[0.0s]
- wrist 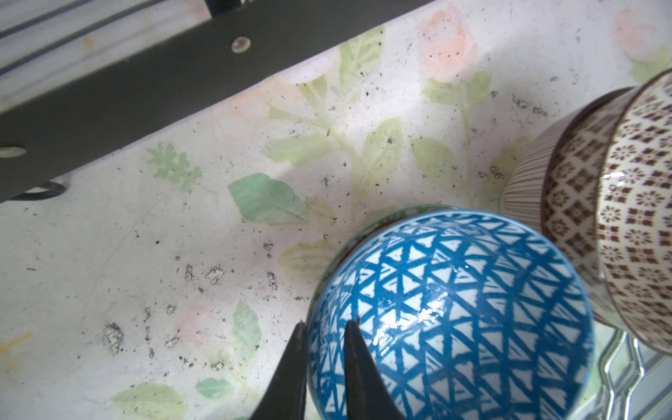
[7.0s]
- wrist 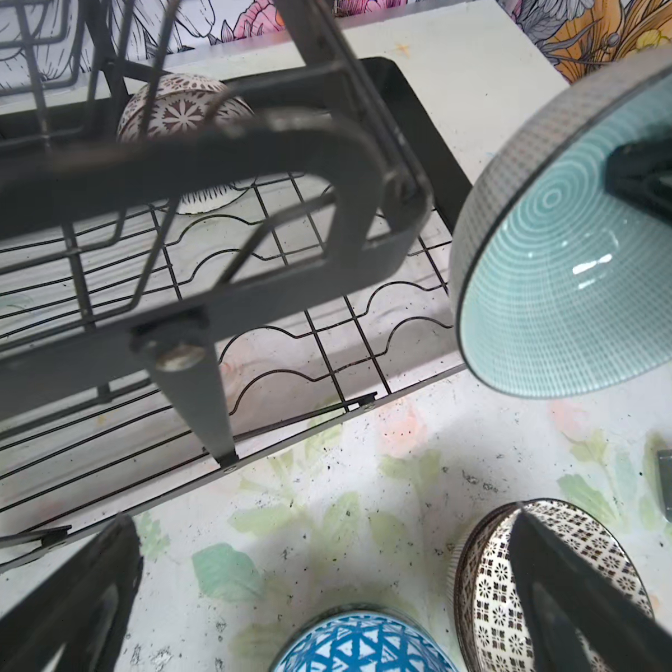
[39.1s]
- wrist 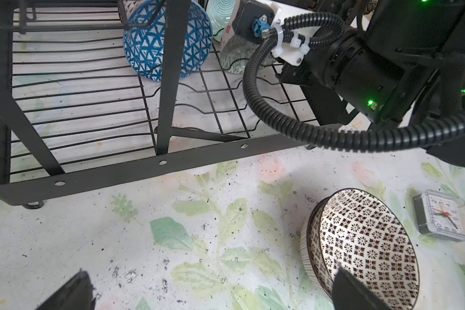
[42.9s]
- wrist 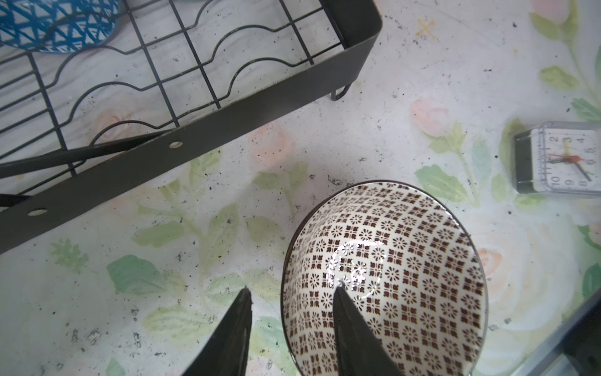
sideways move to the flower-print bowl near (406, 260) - Right 87 millimeters
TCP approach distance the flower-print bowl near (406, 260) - 54 millimeters
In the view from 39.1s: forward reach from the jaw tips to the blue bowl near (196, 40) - 290 millimeters
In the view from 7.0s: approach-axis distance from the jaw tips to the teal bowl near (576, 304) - 86 millimeters
